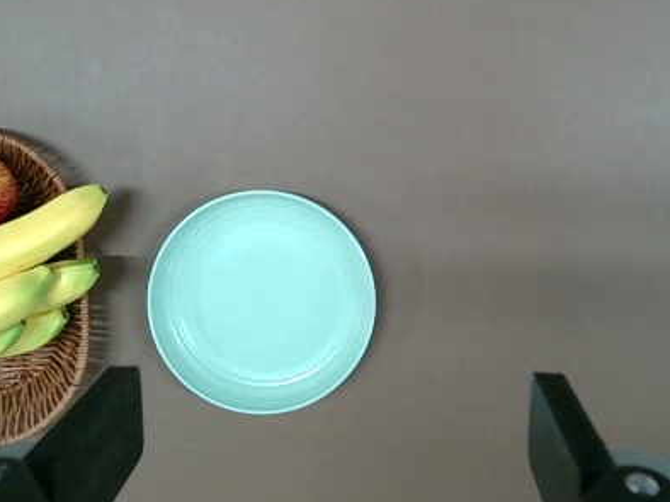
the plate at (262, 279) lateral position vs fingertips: Left: 10 cm.
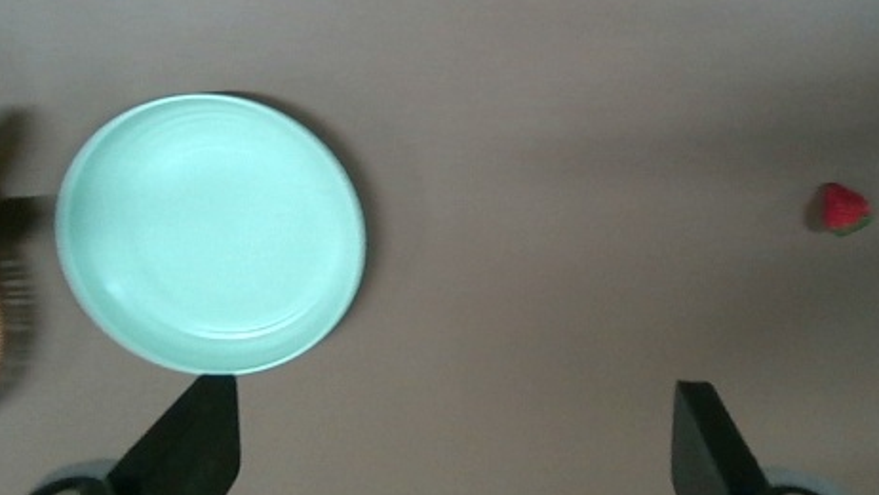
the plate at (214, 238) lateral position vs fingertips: Left: 19 cm.
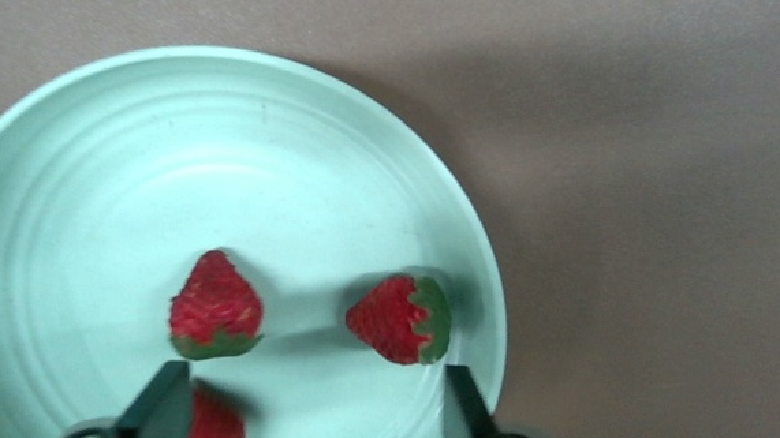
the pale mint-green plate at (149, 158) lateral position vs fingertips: Left: 6 cm.
